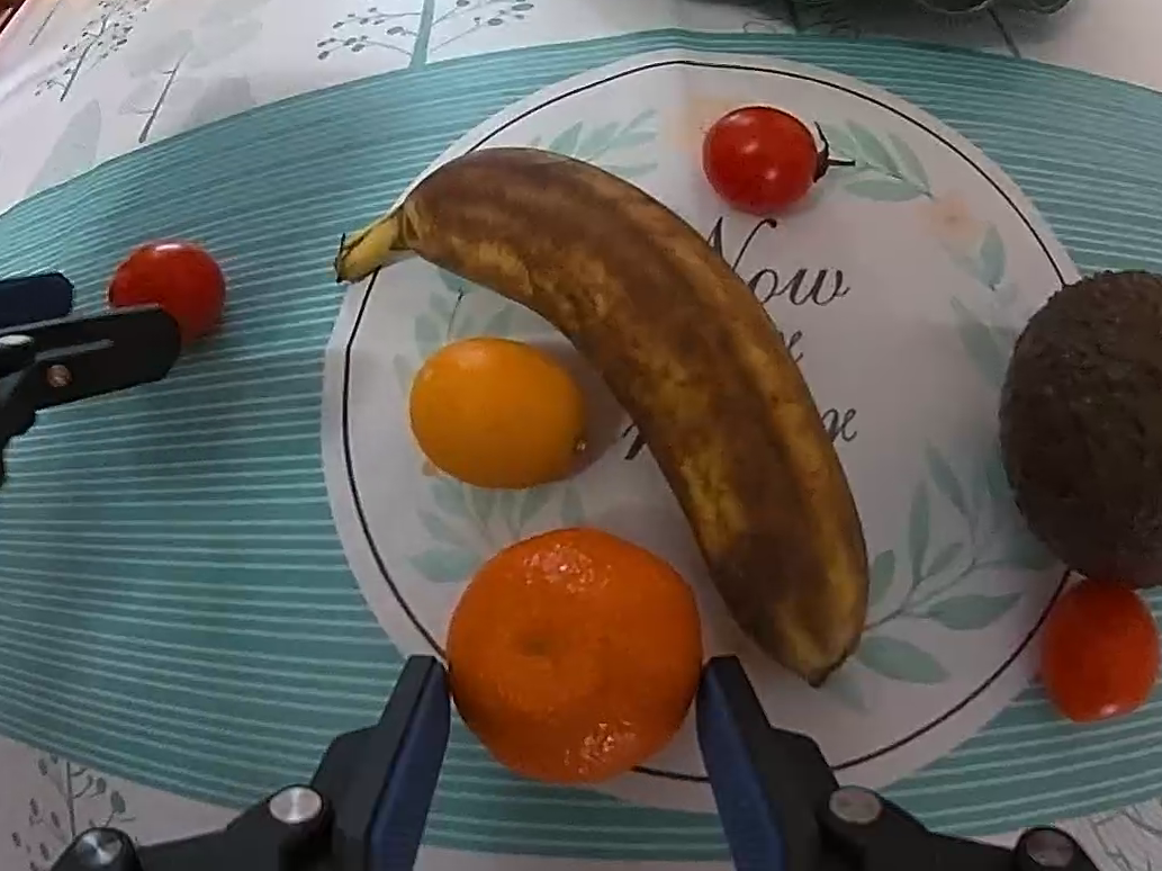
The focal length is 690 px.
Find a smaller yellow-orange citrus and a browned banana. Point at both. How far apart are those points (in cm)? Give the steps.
Smaller yellow-orange citrus: pixel (495, 412), depth ≈ 13.0 cm
Browned banana: pixel (672, 384), depth ≈ 12.1 cm
Gap in the image plane ≈ 3.3 cm
Depth gap = 13.0 - 12.1 = 0.9 cm
Straight-line distance = √(gap in the image plane² + depth gap²) = √(3.3² + 0.9²) = 3.4 cm
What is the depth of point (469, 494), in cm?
15.5
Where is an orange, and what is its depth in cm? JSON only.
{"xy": [575, 653], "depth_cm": 10.8}
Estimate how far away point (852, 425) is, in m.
0.144
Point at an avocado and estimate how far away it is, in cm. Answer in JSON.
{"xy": [1132, 422], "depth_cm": 8.4}
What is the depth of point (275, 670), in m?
0.152
